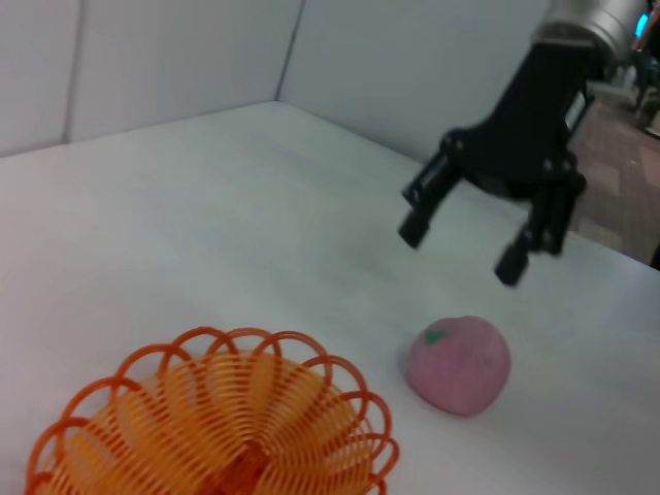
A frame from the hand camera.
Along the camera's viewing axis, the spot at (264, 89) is 82.1 cm out.
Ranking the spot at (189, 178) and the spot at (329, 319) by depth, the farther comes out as the spot at (189, 178).
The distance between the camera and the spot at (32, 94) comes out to 48.2 cm.
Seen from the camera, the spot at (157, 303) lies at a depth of 38.3 cm.
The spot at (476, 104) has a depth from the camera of 78.1 cm.
